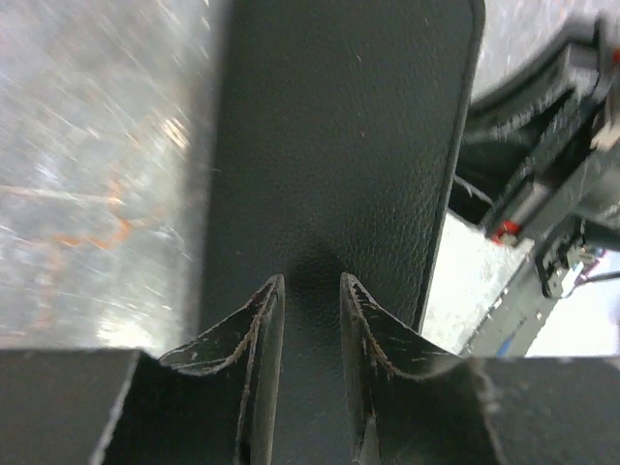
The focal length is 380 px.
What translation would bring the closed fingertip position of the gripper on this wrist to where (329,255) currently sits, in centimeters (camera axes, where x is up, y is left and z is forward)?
(1.0, -0.8, 1.0)

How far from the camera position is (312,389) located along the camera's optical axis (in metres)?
0.169

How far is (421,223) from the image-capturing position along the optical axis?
0.144m

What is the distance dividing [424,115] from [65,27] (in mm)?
143

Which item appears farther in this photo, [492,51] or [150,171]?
[492,51]

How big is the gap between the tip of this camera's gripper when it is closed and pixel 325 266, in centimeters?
1.4

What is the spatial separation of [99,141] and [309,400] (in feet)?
0.478

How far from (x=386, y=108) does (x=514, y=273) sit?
328 millimetres

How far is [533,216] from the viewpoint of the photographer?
7.48 inches

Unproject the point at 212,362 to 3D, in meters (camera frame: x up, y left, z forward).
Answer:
(-0.023, 0.018, 0.068)

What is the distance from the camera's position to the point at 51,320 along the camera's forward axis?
164 millimetres

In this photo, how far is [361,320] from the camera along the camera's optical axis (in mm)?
95

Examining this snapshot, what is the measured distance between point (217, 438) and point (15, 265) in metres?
0.144

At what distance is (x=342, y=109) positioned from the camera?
0.497ft

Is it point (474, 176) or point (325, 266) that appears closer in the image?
point (325, 266)

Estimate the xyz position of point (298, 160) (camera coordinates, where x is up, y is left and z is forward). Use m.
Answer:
(0.032, 0.007, 0.163)

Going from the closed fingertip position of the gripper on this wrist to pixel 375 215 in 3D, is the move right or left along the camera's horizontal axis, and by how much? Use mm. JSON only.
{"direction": "right", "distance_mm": 25}

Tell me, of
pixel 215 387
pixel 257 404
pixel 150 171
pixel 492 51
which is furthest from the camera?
pixel 492 51

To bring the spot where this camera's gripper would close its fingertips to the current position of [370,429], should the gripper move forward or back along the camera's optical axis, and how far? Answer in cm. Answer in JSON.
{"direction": "back", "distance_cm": 8.0}

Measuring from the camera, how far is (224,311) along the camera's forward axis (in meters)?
0.190

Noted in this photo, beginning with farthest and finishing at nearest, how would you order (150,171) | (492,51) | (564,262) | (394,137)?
(564,262)
(492,51)
(150,171)
(394,137)

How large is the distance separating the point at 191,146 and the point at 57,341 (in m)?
0.106

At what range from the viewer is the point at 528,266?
16.18 inches

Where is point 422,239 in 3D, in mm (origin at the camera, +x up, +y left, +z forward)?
(-2, -41, 144)

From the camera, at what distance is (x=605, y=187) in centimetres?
17.0

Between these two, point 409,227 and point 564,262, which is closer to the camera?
point 409,227

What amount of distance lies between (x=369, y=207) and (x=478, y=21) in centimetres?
7.5
